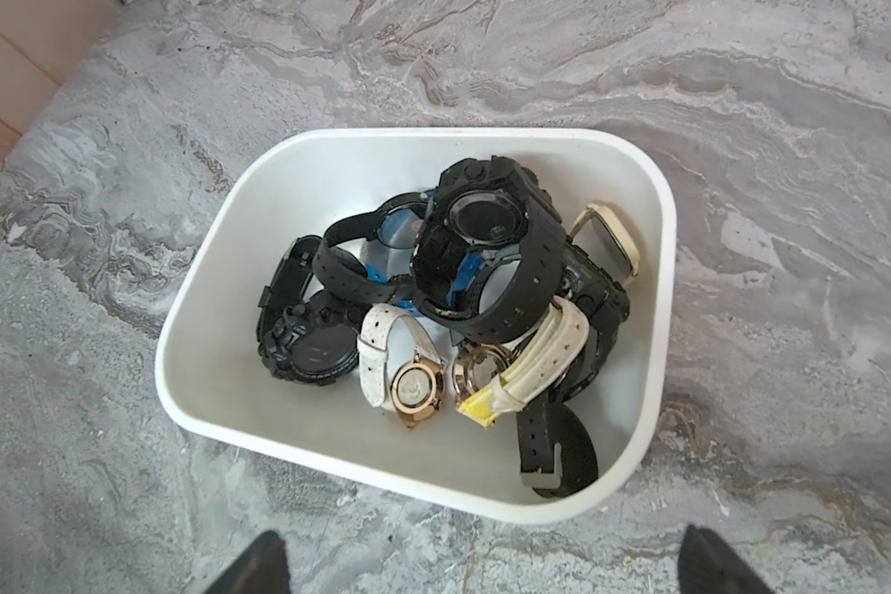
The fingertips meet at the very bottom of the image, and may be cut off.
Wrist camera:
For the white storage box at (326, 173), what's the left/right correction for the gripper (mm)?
left 104 mm

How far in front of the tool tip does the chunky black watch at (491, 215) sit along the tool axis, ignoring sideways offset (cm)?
~16.4 cm

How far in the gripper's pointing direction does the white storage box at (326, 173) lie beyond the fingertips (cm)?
~25.0 cm

